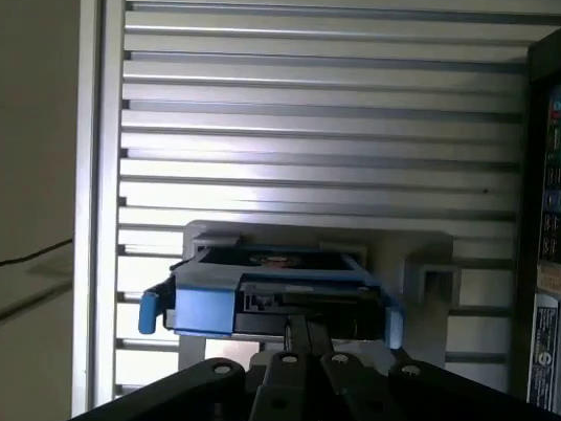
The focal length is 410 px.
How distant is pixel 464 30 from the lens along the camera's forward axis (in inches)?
12.86

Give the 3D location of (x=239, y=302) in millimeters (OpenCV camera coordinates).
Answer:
(-18, 41, 183)

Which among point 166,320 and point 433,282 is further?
point 433,282

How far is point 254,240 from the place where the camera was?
334 millimetres

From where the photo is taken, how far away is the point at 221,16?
0.329m

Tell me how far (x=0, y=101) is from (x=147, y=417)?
53.26 inches

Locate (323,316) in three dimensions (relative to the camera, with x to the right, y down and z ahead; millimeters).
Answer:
(18, 44, 171)

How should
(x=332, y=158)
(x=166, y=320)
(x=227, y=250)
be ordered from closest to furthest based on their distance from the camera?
(x=166, y=320) → (x=227, y=250) → (x=332, y=158)

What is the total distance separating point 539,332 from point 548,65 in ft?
0.654

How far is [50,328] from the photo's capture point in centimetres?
116.0

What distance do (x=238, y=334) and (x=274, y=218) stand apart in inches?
6.32

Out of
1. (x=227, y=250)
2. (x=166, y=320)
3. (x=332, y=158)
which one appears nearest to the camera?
(x=166, y=320)

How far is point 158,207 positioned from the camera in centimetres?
33.8

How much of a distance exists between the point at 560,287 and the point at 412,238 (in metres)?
0.106

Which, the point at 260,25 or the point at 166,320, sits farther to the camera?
the point at 260,25

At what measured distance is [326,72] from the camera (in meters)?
0.330

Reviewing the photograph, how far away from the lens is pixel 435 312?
33.3cm

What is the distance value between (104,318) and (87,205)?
3.76 inches

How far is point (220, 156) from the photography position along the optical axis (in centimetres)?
33.4

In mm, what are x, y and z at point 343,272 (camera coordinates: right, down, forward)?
(32, 32, 212)

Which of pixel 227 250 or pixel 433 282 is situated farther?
pixel 433 282

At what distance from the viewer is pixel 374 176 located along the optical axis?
0.333 metres

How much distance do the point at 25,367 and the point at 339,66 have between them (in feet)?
4.197
